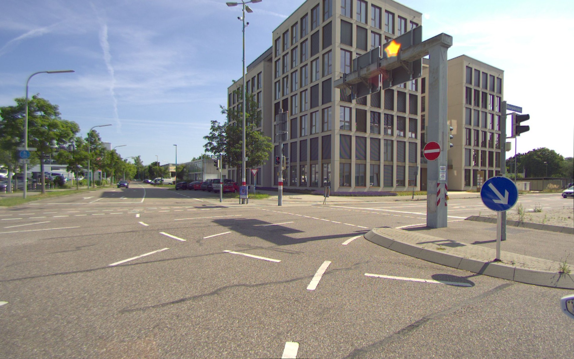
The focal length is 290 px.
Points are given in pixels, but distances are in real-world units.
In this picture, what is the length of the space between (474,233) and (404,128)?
129 ft

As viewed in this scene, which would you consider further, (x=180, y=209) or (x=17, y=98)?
(x=17, y=98)

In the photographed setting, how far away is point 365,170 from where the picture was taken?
131 ft

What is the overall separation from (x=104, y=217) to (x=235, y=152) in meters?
22.3

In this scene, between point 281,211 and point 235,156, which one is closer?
point 281,211

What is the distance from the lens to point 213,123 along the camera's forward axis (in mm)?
31213

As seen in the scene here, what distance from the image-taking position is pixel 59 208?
14.2 metres

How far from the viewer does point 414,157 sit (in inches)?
1791

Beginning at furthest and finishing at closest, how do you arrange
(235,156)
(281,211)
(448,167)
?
(448,167) > (235,156) > (281,211)

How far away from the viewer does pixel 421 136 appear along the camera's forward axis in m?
54.0

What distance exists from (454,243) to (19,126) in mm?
29308

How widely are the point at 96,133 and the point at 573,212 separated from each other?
181ft

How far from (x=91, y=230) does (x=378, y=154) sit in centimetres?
3822

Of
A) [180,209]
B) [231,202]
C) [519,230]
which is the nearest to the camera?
[519,230]

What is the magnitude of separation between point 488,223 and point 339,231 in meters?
5.51

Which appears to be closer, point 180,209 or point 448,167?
point 180,209

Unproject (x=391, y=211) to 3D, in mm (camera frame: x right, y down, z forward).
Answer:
(4691, 1339, 13508)

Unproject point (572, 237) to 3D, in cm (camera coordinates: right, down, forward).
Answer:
(745, 142, 774)

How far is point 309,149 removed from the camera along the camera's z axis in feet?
136

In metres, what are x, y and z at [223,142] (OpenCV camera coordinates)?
(-7.21, -4.19, 32.50)

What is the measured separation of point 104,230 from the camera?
8.07 m

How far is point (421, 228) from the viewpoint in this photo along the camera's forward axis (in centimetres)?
876

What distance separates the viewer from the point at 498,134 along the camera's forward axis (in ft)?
194
